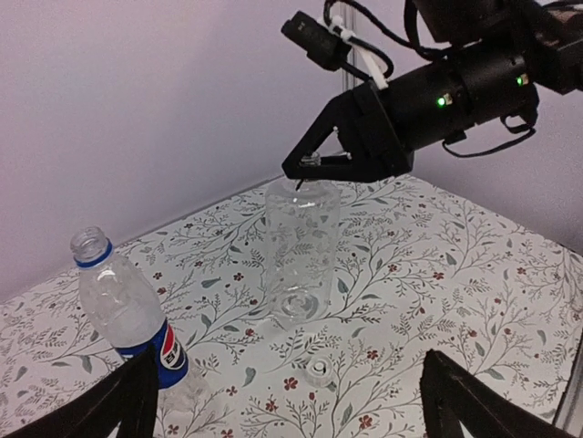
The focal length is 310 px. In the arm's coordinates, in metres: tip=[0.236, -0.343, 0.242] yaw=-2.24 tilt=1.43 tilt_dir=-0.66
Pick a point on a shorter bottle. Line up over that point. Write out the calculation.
Shorter bottle: pixel (120, 303)
Where the gripper would land: below the picture
Gap right in the picture: about -0.126 m
Gap up in the picture: about 0.080 m
Picture right, in the arm's axes = (cos(yaw), sin(yaw)) = (cos(-2.24), sin(-2.24)) = (-0.620, -0.784)
Picture up, in the arm's axes = (-sin(yaw), cos(yaw)) = (0.784, -0.620)
Move = gap right * picture right + gap up * picture up = -0.126 * (-0.620, -0.784) + 0.080 * (0.784, -0.620) = (0.141, 0.049) m
New position = tip + move = (0.236, -0.343) + (0.141, 0.049) = (0.377, -0.294) m
Distance to move = sqrt(0.141^2 + 0.049^2) = 0.149 m
Lined up already (within 0.02 m)? 0.149 >= 0.02, so no
